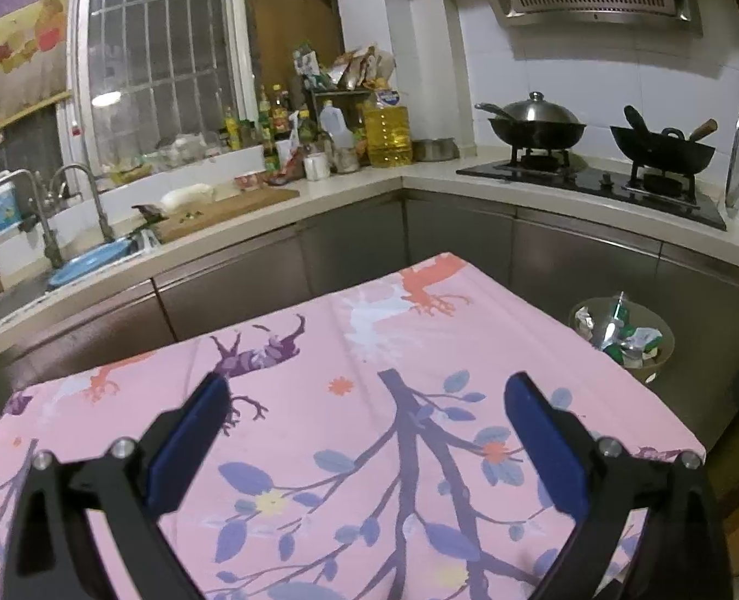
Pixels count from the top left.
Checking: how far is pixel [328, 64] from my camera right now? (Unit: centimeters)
123.1

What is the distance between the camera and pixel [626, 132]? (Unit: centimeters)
54.7

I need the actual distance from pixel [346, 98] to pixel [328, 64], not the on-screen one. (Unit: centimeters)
27.9

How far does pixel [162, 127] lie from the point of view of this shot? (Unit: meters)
1.025

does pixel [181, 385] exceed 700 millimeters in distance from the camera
Nope.

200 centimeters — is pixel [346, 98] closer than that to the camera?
Yep.

